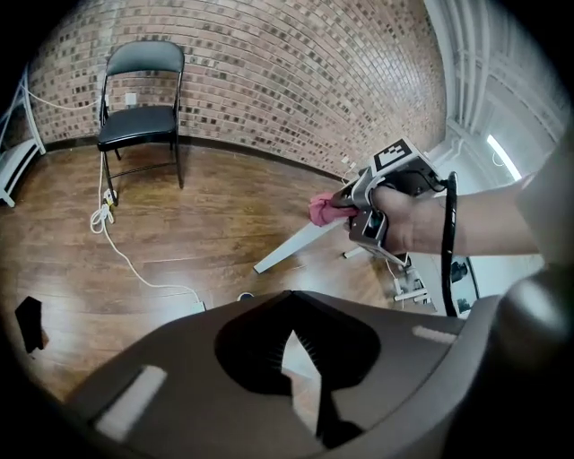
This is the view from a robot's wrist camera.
Given point [342, 293] and point [338, 246], return the one farther from the camera.

It's point [338, 246].

how far is point [246, 237] from point [338, 246] in real life
Report lengths in cm.

It comes to 72.9 centimeters.

Does the gap between the lens and point [246, 237] exceed 58 centimeters? (yes/no)

yes

From the camera, how far is point [252, 255] (cm)?

It's 74.9 centimeters away.

Relative to the camera, is point [209, 126] nearer than point [334, 131]? (yes/no)

yes

What's the depth of point [369, 143] in this frame (cm)?

That's 168.1 centimeters.

How much distance lies between point [209, 126] and point [369, 143], point to point (cm)?

Approximately 207.8 centimeters.

